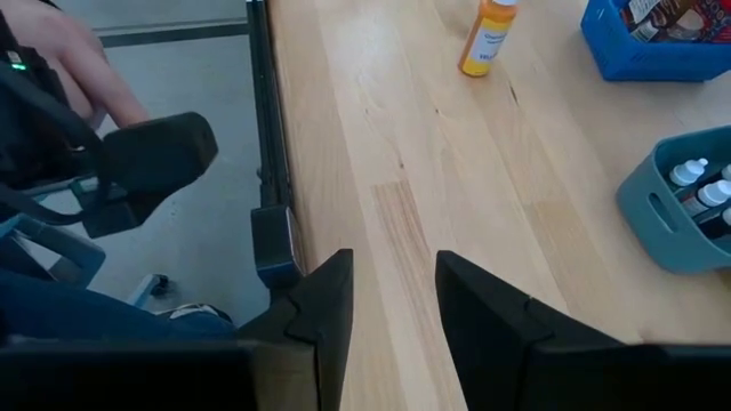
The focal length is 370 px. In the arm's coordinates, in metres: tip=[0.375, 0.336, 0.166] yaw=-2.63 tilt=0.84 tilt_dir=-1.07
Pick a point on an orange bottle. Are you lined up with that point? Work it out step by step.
Orange bottle: at (498, 26)
Spot straight below the gripper: (373, 342)
Error right in the image ~ 0.113 m
Error up in the image ~ 0.265 m
Image right, in the arm's axes = (cos(yaw), sin(yaw)) = (cos(-2.63), sin(-2.63)) = (-0.872, -0.490)
Image up, in the arm's axes = (-sin(yaw), cos(yaw)) = (0.490, -0.872)
Move = error right * image right + error up * image up = 0.113 * (-0.872, -0.490) + 0.265 * (0.490, -0.872) = (0.031, -0.286) m
Goal = tip + move = (0.375, 0.336) + (0.031, -0.286) = (0.406, 0.050) m
Distance to move = sqrt(0.031**2 + (-0.286)**2) = 0.288 m
Lined up (within 0.02 m)? 0.288 >= 0.02, so no
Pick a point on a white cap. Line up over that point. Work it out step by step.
White cap: at (687, 172)
Spot straight below the gripper: (373, 342)
Error right in the image ~ 0.259 m
Error up in the image ~ 0.130 m
Image right, in the arm's axes = (cos(yaw), sin(yaw)) = (cos(-2.63), sin(-2.63)) = (-0.872, -0.490)
Image up, in the arm's axes = (-sin(yaw), cos(yaw)) = (0.490, -0.872)
Move = error right * image right + error up * image up = 0.259 * (-0.872, -0.490) + 0.130 * (0.490, -0.872) = (-0.162, -0.240) m
Goal = tip + move = (0.375, 0.336) + (-0.162, -0.240) = (0.213, 0.096) m
Distance to move = sqrt((-0.162)**2 + (-0.240)**2) = 0.290 m
Lined up before moving (within 0.02 m)? 0.290 >= 0.02, so no
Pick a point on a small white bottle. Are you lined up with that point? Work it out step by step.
Small white bottle: at (712, 195)
Spot straight below the gripper: (373, 342)
Error right in the image ~ 0.276 m
Error up in the image ~ 0.112 m
Image right, in the arm's axes = (cos(yaw), sin(yaw)) = (cos(-2.63), sin(-2.63)) = (-0.872, -0.490)
Image up, in the arm's axes = (-sin(yaw), cos(yaw)) = (0.490, -0.872)
Move = error right * image right + error up * image up = 0.276 * (-0.872, -0.490) + 0.112 * (0.490, -0.872) = (-0.186, -0.233) m
Goal = tip + move = (0.375, 0.336) + (-0.186, -0.233) = (0.189, 0.103) m
Distance to move = sqrt((-0.186)**2 + (-0.233)**2) = 0.298 m
Lined up (within 0.02 m)? 0.298 >= 0.02, so no
